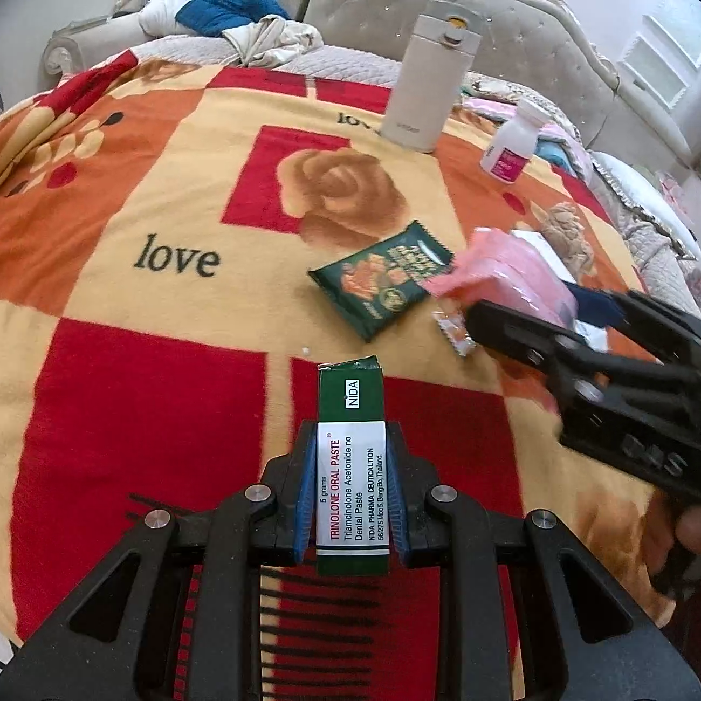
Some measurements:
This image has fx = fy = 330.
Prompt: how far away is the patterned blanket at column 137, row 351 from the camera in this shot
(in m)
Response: 0.141

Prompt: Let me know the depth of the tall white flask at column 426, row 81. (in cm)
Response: 22.7

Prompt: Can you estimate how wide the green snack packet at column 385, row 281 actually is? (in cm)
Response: 4.4

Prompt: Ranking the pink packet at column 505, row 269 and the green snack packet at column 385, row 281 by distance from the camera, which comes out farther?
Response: green snack packet

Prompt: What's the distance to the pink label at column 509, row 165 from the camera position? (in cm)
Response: 29.9

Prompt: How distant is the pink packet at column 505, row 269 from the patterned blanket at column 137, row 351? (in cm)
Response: 17.5

